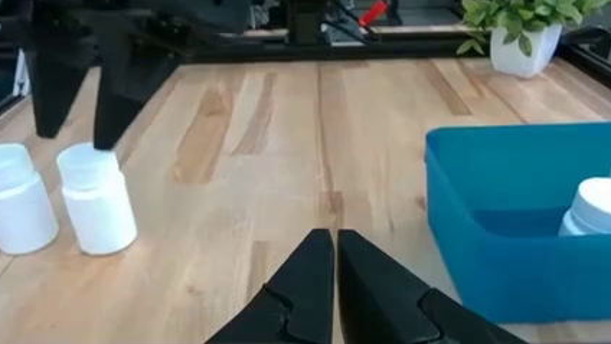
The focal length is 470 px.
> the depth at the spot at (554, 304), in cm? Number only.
26
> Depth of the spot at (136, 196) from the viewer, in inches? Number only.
15
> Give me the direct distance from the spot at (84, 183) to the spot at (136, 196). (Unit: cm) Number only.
9
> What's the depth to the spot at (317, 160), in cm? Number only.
44
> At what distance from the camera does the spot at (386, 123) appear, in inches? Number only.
20
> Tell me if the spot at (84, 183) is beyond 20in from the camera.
no
